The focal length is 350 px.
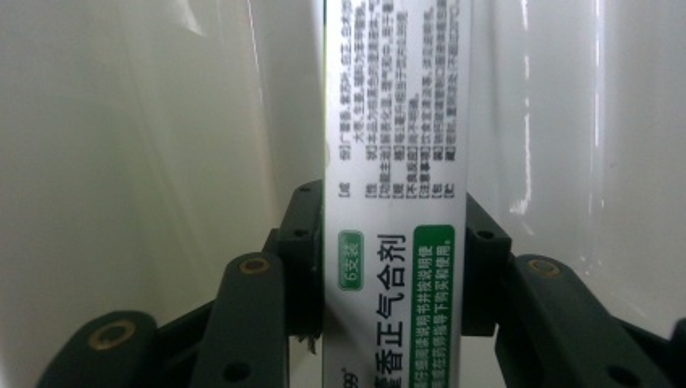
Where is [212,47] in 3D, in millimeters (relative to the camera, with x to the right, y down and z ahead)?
(-62, -70, 169)

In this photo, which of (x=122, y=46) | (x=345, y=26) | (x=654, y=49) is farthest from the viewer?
(x=122, y=46)

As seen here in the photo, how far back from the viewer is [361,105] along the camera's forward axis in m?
0.070

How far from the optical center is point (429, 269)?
0.237 ft

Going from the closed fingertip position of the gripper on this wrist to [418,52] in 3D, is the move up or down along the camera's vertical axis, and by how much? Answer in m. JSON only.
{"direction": "up", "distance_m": 0.034}

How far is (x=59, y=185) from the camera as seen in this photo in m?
0.195

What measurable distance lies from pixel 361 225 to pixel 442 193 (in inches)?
0.69

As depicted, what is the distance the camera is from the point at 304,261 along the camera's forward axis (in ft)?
0.256

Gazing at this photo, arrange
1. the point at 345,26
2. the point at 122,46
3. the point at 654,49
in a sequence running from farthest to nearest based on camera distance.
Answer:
the point at 122,46 > the point at 654,49 > the point at 345,26

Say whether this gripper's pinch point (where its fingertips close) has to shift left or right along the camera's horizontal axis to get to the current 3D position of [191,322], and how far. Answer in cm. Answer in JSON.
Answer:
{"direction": "left", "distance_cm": 3.8}

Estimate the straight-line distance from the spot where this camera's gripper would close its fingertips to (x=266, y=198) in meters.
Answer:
0.084

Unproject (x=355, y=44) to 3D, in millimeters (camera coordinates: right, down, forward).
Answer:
(2, -29, 69)

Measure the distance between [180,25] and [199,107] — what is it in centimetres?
3.9

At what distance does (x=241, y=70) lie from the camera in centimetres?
17.0

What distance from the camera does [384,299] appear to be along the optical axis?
0.073 m

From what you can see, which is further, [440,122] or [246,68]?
[246,68]

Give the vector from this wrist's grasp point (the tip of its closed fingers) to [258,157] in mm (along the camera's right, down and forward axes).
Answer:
(-51, -25, 65)

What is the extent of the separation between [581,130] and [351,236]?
144mm

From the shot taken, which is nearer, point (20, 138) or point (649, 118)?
point (649, 118)

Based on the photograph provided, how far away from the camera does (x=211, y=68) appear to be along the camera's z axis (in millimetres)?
171

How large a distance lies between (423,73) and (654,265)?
6.88 inches

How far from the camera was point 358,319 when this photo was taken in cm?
7.4

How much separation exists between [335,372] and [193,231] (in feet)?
0.462

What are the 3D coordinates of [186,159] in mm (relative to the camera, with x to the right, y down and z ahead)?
(-81, -18, 182)

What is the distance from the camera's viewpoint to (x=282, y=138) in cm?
17.4

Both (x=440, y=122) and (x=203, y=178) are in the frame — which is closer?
(x=440, y=122)

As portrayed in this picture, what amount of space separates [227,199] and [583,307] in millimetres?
161
